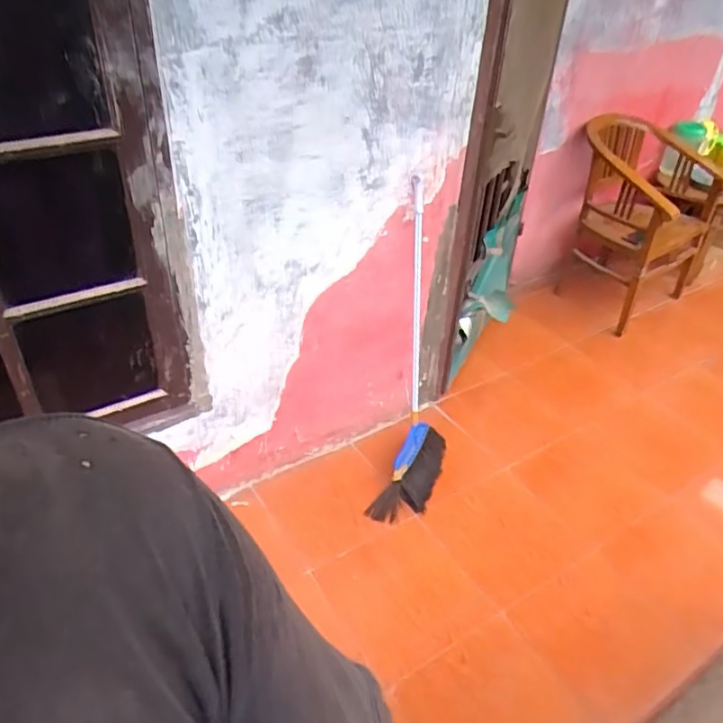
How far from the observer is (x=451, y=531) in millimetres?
1890

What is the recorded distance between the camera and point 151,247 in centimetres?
129.6

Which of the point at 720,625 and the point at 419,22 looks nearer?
the point at 419,22

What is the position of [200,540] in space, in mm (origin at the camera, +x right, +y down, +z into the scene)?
(-61, 67, 232)

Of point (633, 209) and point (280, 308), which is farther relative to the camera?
point (633, 209)

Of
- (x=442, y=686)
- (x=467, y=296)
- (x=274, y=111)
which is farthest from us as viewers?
(x=467, y=296)

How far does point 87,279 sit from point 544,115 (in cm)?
187.2

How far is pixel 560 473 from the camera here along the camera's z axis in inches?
83.41

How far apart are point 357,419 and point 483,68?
1101 millimetres

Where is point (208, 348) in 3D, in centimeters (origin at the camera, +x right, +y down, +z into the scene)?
(-38.3, -3.3, 154.6)

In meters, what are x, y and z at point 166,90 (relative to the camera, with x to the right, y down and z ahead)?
(-0.346, -0.481, 1.099)

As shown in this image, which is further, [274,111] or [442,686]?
[442,686]

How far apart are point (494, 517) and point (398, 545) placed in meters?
0.333

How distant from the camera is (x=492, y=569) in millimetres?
1805

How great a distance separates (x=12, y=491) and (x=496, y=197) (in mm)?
1994

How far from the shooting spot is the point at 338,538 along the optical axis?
73.41 inches

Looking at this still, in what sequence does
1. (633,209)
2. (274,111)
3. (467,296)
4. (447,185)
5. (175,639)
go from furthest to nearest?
(633,209), (467,296), (447,185), (274,111), (175,639)

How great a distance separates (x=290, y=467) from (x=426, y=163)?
40.35 inches

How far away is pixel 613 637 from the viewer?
1708 mm

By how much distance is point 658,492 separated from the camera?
80.95 inches

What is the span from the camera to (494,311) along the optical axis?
2.172 meters

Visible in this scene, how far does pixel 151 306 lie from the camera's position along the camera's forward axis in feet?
4.538

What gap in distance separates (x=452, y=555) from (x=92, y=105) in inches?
57.67
